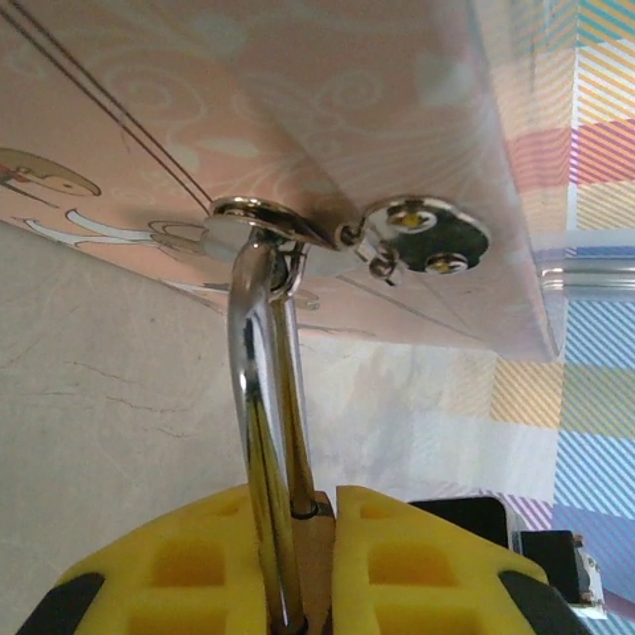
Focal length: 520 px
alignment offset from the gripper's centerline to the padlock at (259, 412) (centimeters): left by 0 / up by 4
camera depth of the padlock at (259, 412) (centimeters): 6
